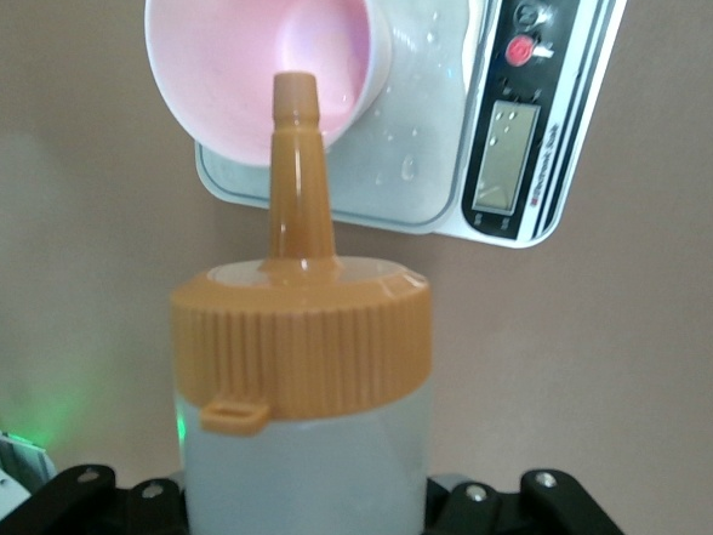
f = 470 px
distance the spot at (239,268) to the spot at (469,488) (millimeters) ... 74
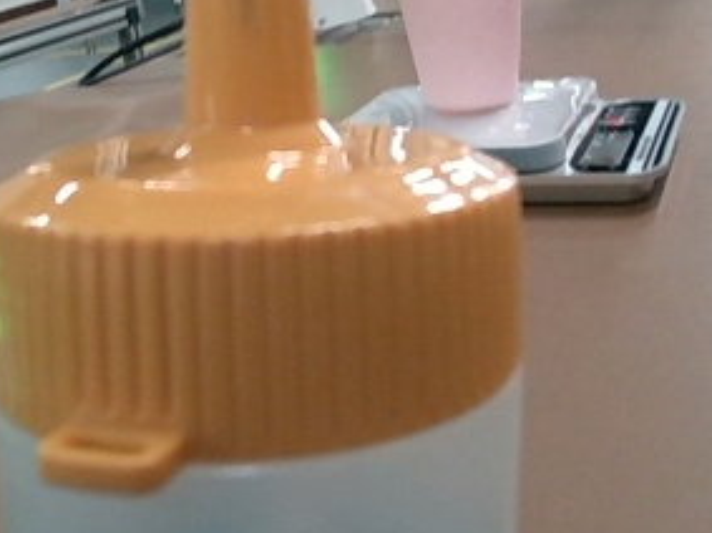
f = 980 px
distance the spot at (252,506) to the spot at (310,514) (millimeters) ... 5
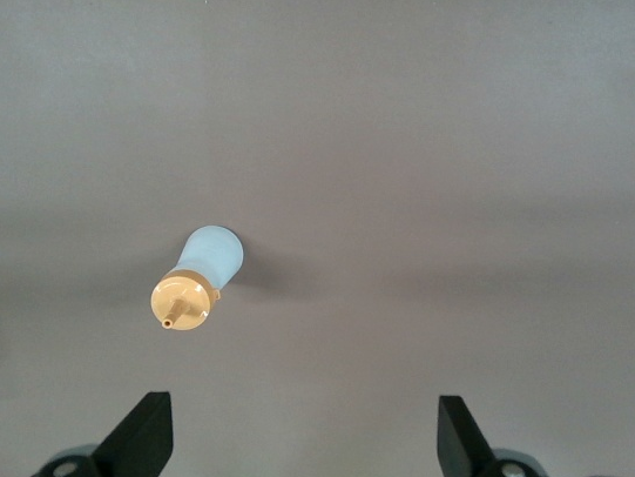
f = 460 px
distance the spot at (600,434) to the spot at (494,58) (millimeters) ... 544
